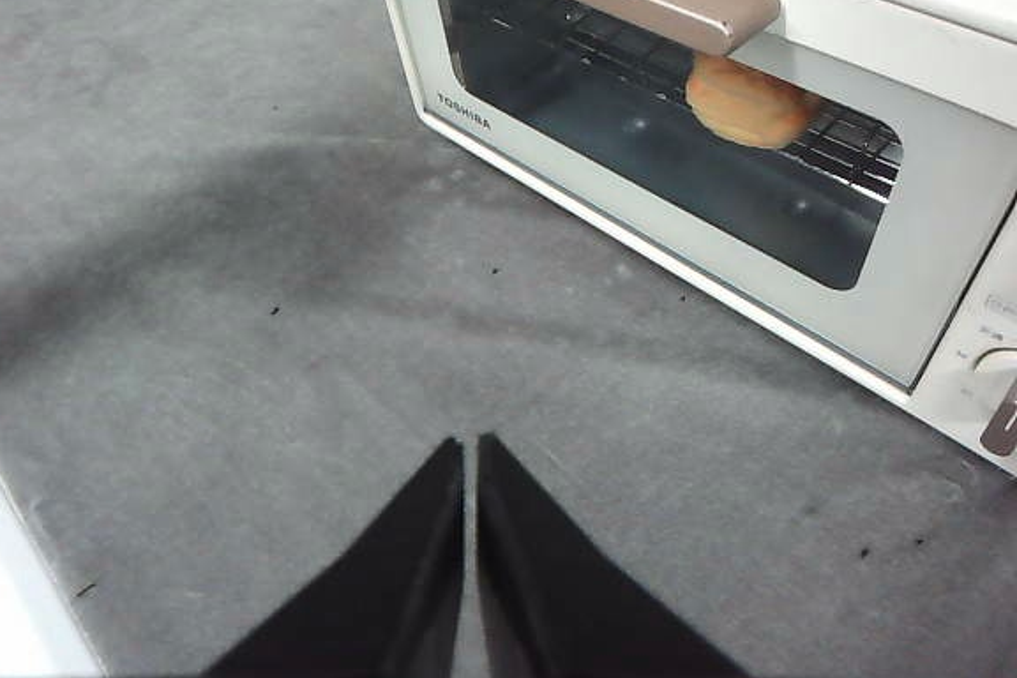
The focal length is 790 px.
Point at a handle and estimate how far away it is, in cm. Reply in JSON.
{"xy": [708, 13], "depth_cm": 23.2}
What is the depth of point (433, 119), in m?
0.473
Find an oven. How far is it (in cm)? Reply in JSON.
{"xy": [567, 27], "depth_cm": 49.3}
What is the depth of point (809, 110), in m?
0.298
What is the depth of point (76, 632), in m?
0.344
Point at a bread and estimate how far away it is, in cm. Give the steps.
Position in the image: (756, 110)
Edge pixels: (687, 83), (802, 128)
Apparent span = √((802 - 687)² + (128 - 83)²) = 123 px
Physical span ≈ 4.8 cm
Depth = focal length × physical span / apparent span = 790 × 4.8 / 123 = 30.8 cm
